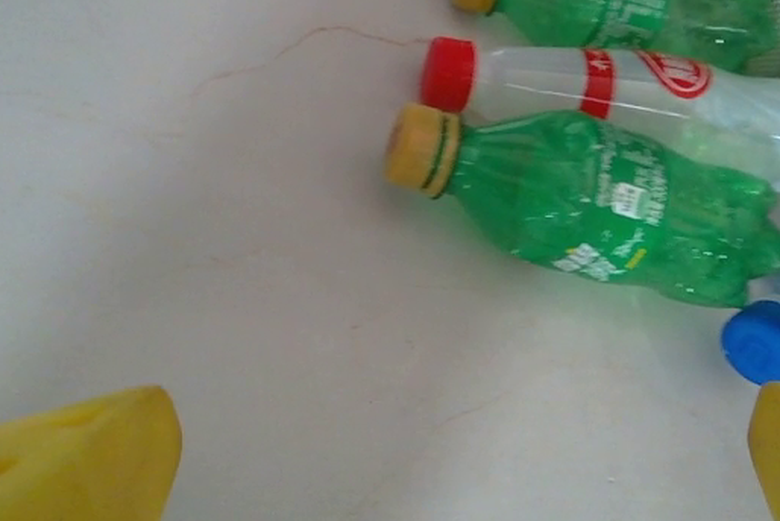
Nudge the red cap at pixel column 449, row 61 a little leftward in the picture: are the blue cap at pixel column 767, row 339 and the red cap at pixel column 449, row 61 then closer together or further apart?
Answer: further apart
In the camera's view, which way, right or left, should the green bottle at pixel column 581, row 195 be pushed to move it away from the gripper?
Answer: right
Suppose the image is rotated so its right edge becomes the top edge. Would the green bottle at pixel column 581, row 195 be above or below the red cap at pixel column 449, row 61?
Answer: above
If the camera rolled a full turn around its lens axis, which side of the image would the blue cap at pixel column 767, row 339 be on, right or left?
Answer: right
